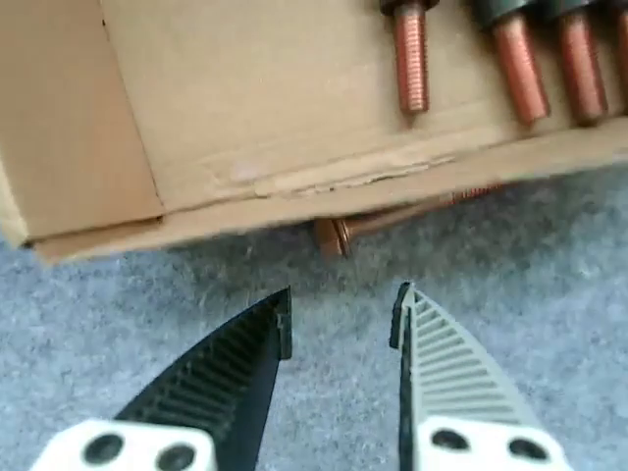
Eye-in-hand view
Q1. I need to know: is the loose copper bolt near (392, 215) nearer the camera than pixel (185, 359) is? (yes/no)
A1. no

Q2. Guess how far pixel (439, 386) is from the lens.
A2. ~8.9 centimetres

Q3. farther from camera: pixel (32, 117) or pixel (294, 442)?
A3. pixel (294, 442)

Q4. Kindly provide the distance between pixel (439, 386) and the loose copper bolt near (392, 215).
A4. ~6.2 centimetres

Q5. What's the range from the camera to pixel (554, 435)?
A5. ~15.4 centimetres

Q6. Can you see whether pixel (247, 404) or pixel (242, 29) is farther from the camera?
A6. pixel (242, 29)

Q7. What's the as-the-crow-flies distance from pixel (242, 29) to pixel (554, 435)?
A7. ~17.3 centimetres

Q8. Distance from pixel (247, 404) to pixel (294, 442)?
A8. ~7.7 centimetres

